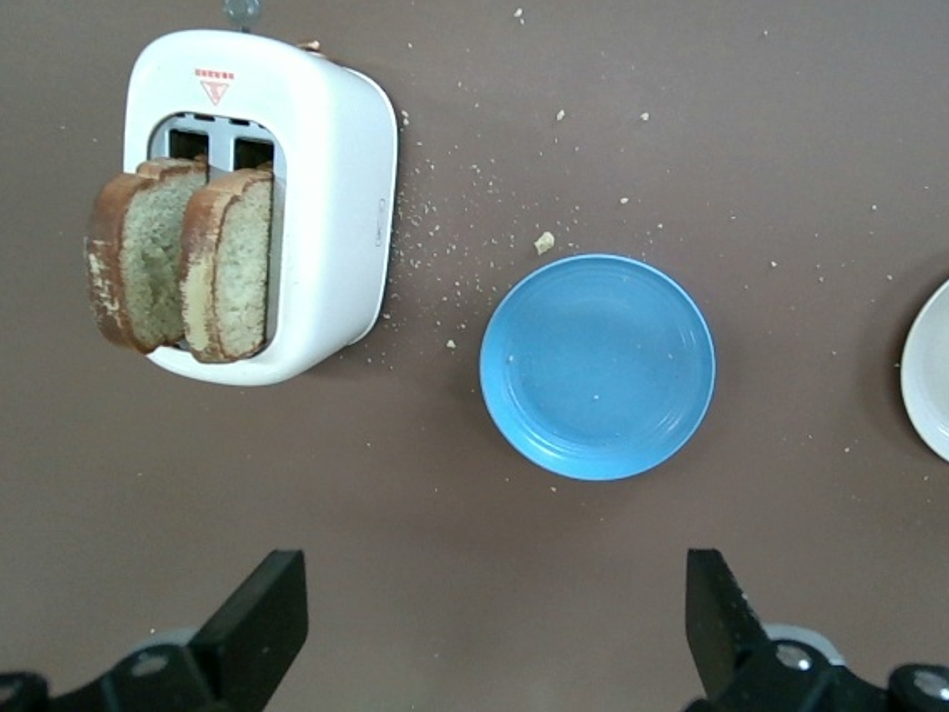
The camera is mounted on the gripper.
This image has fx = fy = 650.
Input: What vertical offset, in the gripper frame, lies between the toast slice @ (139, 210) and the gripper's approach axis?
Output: 0.104 m up.
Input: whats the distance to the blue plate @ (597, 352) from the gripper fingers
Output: 0.404 m from the fingertips.
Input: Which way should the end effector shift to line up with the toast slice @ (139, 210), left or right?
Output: The toast slice @ (139, 210)? left.
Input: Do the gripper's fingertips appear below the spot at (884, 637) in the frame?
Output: No.
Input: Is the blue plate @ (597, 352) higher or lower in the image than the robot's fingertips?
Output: The blue plate @ (597, 352) is higher in the image.
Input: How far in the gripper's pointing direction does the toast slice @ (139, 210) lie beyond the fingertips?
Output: Close to 0.188 m.
